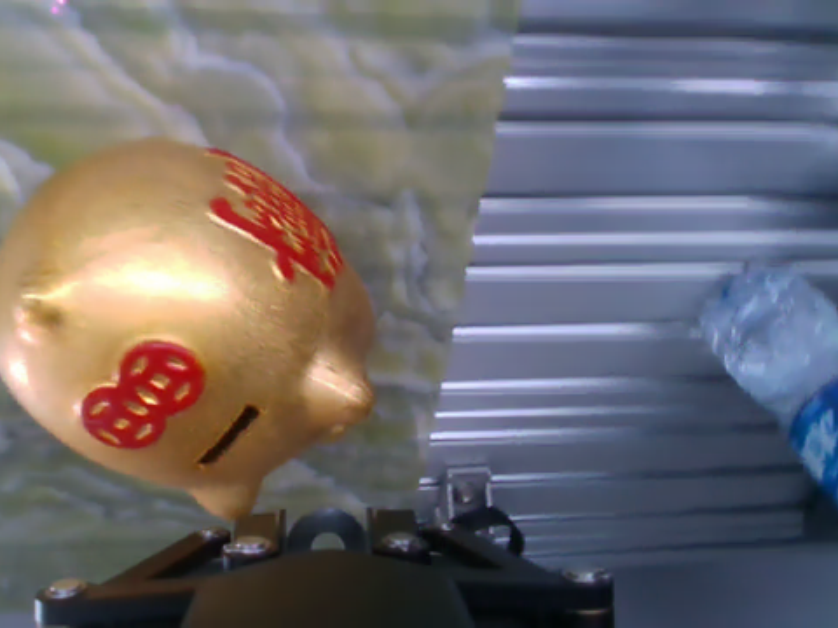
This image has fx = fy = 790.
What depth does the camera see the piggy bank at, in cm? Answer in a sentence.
The piggy bank has a depth from the camera of 25.9 centimeters.

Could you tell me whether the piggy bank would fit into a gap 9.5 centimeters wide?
no

